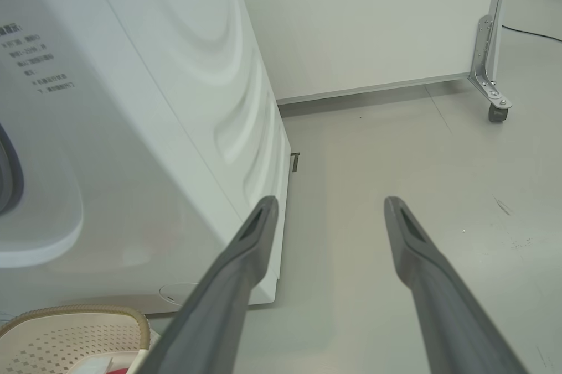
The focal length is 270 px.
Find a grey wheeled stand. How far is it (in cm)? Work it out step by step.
Location: (478, 78)
Endpoints: (477, 32), (496, 122)
Apparent size = √((496 - 477)² + (122 - 32)²) = 92 px
Real size ≈ 25.5 cm
Depth = focal length · real size / apparent size = 270 · 25.5 / 92 = 74.8 cm
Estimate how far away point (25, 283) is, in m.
0.394
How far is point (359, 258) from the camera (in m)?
0.542
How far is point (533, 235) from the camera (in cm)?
50.4
